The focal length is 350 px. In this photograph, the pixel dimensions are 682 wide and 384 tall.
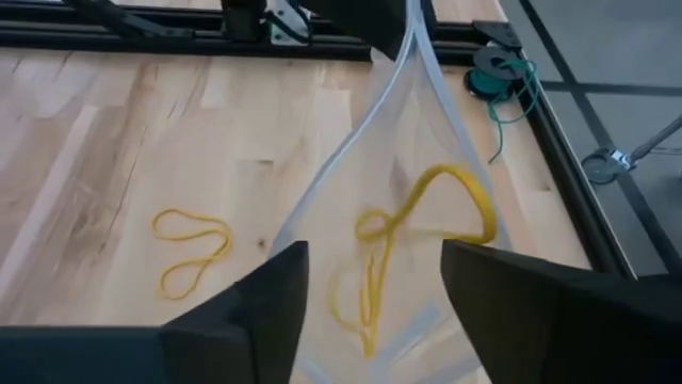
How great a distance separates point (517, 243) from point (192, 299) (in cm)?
30.9

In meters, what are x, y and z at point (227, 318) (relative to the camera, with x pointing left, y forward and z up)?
(0.021, 0.062, -0.023)

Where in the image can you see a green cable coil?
[494,74]

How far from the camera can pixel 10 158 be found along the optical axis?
348mm

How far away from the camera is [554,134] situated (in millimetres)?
408

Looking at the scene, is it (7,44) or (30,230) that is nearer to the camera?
(30,230)

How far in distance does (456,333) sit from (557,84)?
1800 millimetres

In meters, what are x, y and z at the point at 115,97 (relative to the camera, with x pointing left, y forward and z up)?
(0.268, 0.403, 0.113)

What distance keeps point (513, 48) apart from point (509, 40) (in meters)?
0.017

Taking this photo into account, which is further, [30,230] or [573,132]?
[573,132]

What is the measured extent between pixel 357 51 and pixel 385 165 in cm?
18.6

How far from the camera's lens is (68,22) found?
44.7cm

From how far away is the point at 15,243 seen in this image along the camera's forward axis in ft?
0.991

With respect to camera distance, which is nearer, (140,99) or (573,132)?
(140,99)

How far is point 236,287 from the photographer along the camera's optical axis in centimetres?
7.5

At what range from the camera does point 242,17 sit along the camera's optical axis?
42.5 cm

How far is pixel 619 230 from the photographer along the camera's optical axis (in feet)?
4.054

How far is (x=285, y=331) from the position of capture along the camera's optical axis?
0.265 ft
